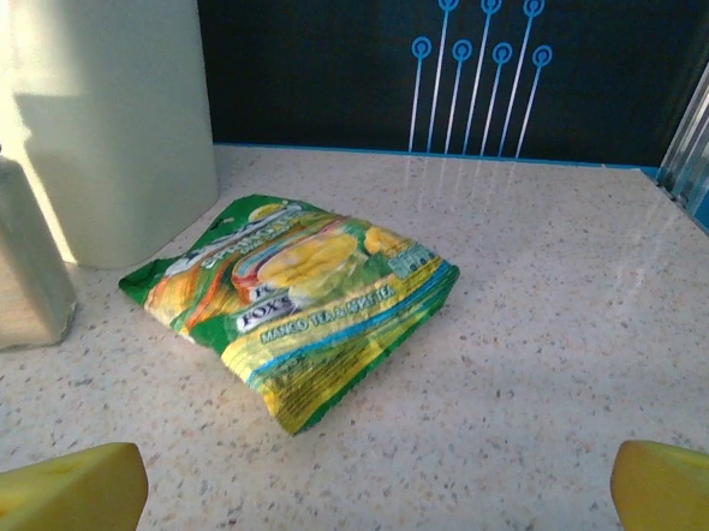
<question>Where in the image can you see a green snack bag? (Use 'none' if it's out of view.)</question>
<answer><297, 300></answer>
